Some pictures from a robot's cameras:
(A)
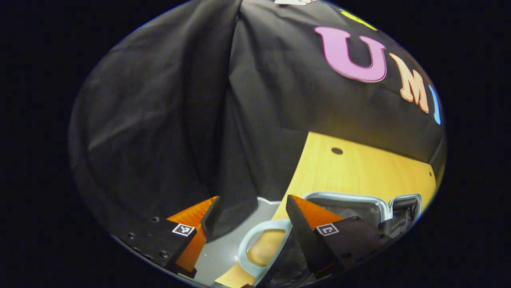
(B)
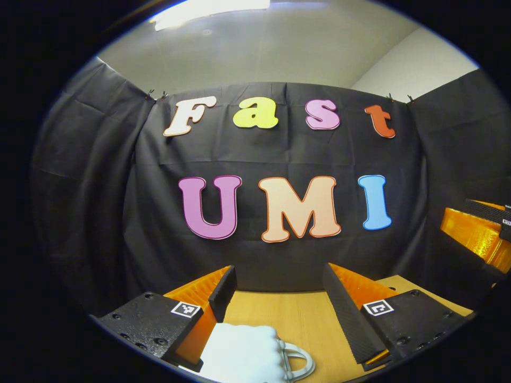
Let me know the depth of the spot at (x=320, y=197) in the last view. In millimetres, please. Approximately 643 millimetres
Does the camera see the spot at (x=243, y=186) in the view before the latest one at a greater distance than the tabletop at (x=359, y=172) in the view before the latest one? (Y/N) Y
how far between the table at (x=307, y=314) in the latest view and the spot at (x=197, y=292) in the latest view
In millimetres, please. Approximately 616 millimetres
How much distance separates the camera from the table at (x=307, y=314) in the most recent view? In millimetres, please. Approximately 454 millimetres
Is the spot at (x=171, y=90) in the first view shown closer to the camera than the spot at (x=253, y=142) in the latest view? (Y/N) Y
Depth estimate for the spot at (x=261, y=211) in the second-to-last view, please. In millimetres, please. Approximately 932 millimetres
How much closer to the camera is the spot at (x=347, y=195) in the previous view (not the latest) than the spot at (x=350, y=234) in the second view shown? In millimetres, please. 420 millimetres
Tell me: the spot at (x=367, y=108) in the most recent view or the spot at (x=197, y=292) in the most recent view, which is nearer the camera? The spot at (x=197, y=292) in the most recent view
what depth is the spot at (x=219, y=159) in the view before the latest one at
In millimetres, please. Approximately 617 millimetres
